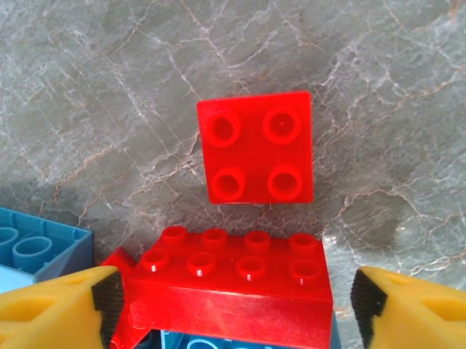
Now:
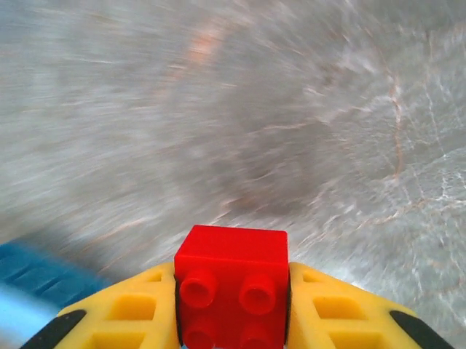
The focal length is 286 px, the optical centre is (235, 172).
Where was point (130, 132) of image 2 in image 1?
[65, 30]
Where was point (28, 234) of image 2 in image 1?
out of view
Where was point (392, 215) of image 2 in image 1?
[448, 79]
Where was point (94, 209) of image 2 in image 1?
[51, 143]
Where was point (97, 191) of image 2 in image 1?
[48, 120]
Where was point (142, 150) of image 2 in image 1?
[86, 52]
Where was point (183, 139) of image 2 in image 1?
[134, 24]
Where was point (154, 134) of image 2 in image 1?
[96, 26]
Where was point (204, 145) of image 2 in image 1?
[164, 27]
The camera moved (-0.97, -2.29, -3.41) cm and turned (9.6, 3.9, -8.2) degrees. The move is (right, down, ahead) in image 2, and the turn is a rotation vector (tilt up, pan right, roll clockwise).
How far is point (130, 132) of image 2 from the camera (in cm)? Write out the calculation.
Same point in image 1: (65, 30)
Lens distortion: small
With the camera's turn undone = (65, 30) rotated by (-9.6, -3.9, 8.2) degrees = (70, 58)
Parallax in y = 58 - 132 = -74 px
Pixels from centre = 58 - 172 = -114 px
Depth = (focal length * move down - pixels from centre * move ahead) / parallax = (286 * (-2.29) - (-114) * (-3.41)) / (-74) = (-654.94 - 388.74) / (-74) = -1043.68 / (-74) = 14.1 cm
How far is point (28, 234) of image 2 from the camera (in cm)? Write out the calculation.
Same point in image 1: out of view, so can't triangulate
Depth by eye ~ 15.5 cm
